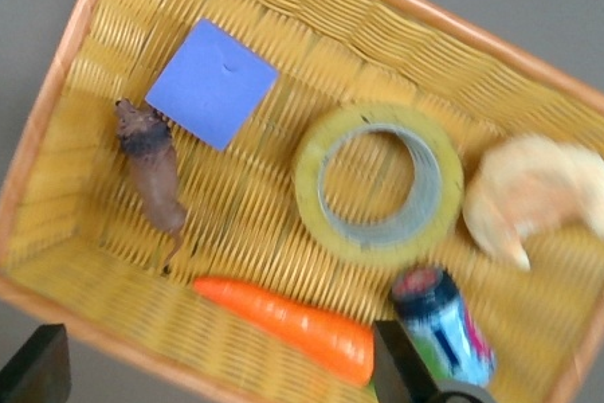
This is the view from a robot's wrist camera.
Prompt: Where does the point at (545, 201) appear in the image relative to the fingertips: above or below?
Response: Above.

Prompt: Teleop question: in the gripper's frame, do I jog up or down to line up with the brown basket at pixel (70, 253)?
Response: down

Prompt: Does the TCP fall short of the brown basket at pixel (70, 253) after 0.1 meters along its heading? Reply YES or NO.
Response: YES.

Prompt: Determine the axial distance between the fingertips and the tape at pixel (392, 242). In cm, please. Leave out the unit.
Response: 18.3

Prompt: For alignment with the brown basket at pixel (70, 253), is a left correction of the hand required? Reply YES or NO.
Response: YES.

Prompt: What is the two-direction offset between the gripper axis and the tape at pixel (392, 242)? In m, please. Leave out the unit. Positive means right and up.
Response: [0.104, -0.030]

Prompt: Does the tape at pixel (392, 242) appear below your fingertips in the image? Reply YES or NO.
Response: NO.

